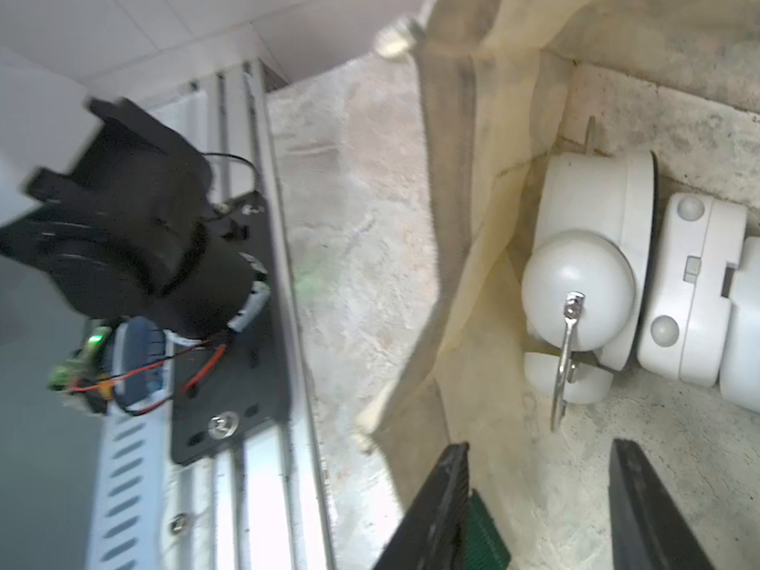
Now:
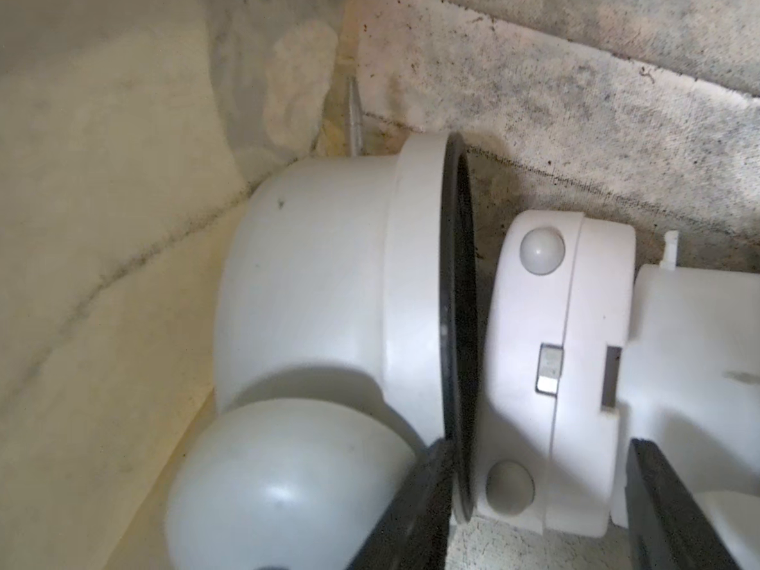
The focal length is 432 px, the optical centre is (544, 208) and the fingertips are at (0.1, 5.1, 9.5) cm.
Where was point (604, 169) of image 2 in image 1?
[724, 182]
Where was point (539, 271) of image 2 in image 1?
[688, 218]
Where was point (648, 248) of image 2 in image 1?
[755, 228]
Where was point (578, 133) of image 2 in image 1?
[707, 157]
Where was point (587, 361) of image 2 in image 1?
[714, 269]
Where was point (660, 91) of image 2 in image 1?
out of view
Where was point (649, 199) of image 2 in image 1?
[755, 204]
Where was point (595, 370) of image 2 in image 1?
[718, 274]
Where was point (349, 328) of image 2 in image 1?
[606, 219]
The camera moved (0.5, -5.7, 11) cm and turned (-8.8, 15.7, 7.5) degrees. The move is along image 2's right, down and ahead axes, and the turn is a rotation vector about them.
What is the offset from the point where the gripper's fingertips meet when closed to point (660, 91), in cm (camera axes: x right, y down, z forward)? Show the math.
In image 1: out of view, so can't triangulate
Estimated depth ≈ 14.3 cm
Right of the camera ≈ 3.9 cm
Down from the camera ≈ -3.6 cm
Offset = (right, down, depth) - fingertips = (3.9, -3.6, 14.3) - (0.1, 5.1, 9.5) = (3.8, -8.7, 4.8) cm
Between the fingers? no
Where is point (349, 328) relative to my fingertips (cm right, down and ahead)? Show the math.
In image 1: (606, 219)
Lens distortion: small
With the camera's turn undone = (606, 219) rotated by (8.8, -15.7, -7.5) degrees = (483, 152)
Parallax in y = 152 - 328 = -176 px
Pixels from centre = 152 - 208 = -56 px
Depth = (focal length * move down - pixels from centre * move ahead) / parallax = (432 * (-5.7) - (-56) * 11) / (-176) = (-2462.4 - (-616)) / (-176) = -1846.4 / (-176) = 10.5 cm
Right of the camera ≈ -4.7 cm
Down from the camera ≈ 2.7 cm
Offset = (right, down, depth) - fingertips = (-4.7, 2.7, 10.5) - (0.1, 5.1, 9.5) = (-4.8, -2.4, 1.0) cm
Between the fingers? no
